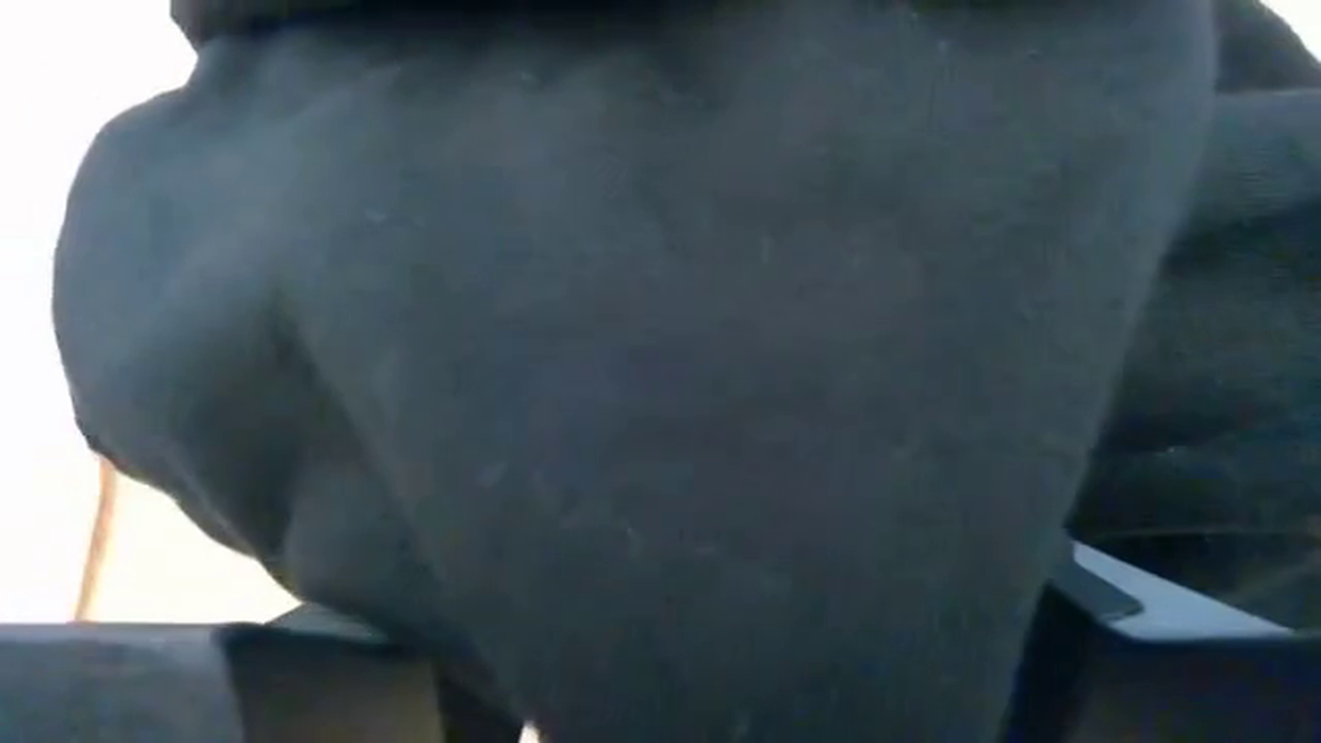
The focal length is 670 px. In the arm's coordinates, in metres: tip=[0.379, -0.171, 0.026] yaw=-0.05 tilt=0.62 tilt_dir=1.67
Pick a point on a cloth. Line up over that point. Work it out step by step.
Cloth: at (682, 372)
Spot straight below the gripper: (728, 493)
Offset right in the picture ≈ -0.003 m
Offset up in the picture ≈ 0.006 m
Picture right, in the arm's axes = (cos(yaw), sin(yaw)) = (cos(-0.05), sin(-0.05)) = (0.999, -0.050)
Picture up, in the arm's axes = (-sin(yaw), cos(yaw)) = (0.050, 0.999)
Move = offset right × picture right + offset up × picture up = -0.003 × (0.999, -0.050) + 0.006 × (0.050, 0.999) = (-0.003, 0.006) m
Target = tip + move = (0.379, -0.171) + (-0.003, 0.006) = (0.376, -0.165) m
Distance to move = √((-0.003)² + 0.006²) = 0.007 m
Lined up before the move (within 0.02 m)? 0.007 < 0.02, so yes
